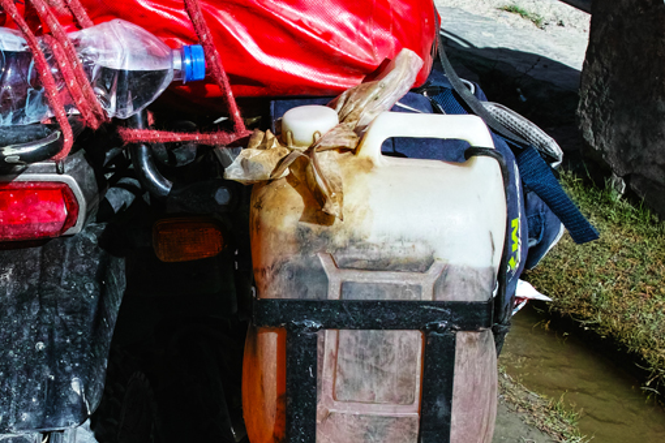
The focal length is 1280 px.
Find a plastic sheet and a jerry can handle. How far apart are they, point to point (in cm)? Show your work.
Plastic sheet: pixel (331, 142), depth: about 112.9 cm
Jerry can handle: pixel (423, 130), depth: about 113.4 cm
Gap across the image: about 8.1 cm
Depth gap = 113.4 - 112.9 = 0.5 cm
Straight-line distance = sqrt(gap across the image^2 + depth gap^2) = sqrt(8.1^2 + 0.5^2) = 8.1 cm
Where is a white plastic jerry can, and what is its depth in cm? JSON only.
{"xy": [381, 263], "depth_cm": 109.1}
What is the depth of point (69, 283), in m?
1.208
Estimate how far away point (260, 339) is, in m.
1.137
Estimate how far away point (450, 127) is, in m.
1.146
